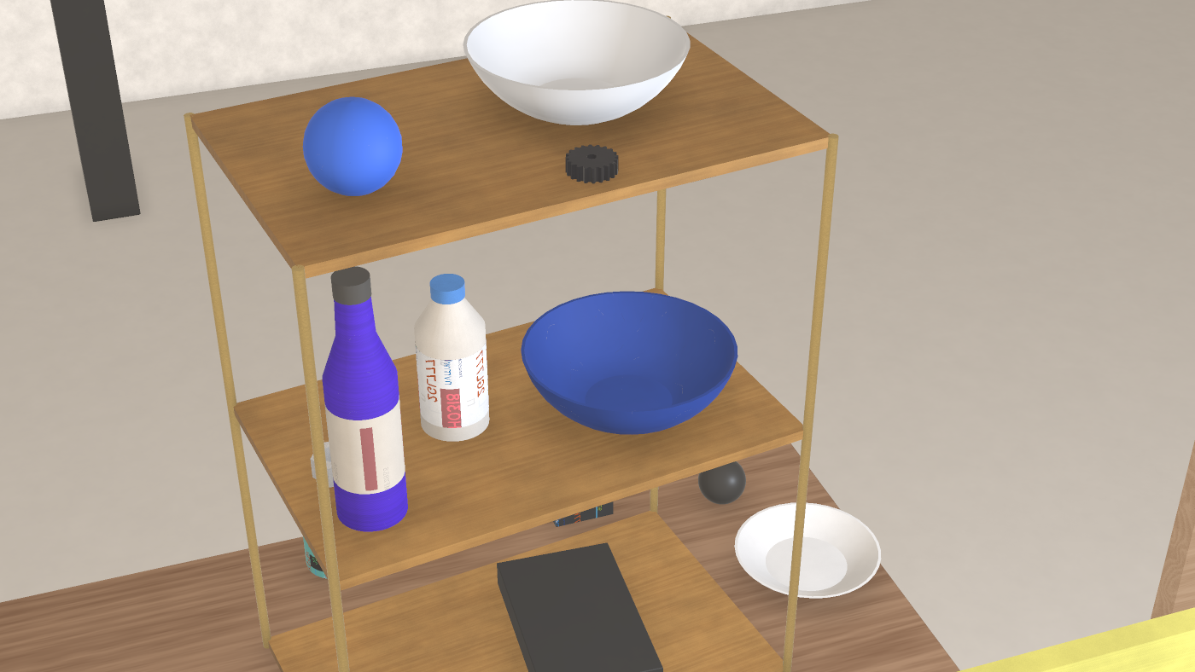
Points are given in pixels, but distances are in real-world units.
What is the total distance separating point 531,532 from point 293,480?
463mm

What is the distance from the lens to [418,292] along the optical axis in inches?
156.63

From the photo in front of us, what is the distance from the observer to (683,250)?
4147 millimetres

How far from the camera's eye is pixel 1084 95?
489.7 cm

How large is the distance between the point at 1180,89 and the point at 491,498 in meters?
4.050

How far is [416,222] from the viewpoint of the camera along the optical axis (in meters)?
1.227

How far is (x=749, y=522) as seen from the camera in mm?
1833

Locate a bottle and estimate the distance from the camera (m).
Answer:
(451, 363), 1.445 m

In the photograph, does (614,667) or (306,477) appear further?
(614,667)

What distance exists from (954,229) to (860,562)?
2568mm

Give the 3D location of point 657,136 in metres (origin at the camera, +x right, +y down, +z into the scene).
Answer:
(0.049, -0.162, 1.345)

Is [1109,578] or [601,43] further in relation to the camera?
[1109,578]

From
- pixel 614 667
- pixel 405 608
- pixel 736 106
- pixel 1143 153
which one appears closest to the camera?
pixel 736 106

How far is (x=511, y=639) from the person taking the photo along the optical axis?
170.0 centimetres

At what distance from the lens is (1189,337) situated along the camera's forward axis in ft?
12.532

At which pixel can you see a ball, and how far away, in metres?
[723,483], 1.863 metres

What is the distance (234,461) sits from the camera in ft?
11.248

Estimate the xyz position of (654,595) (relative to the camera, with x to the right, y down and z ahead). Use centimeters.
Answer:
(6.0, 27.4, 175.5)

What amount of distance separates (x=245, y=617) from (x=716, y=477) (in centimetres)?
53.4
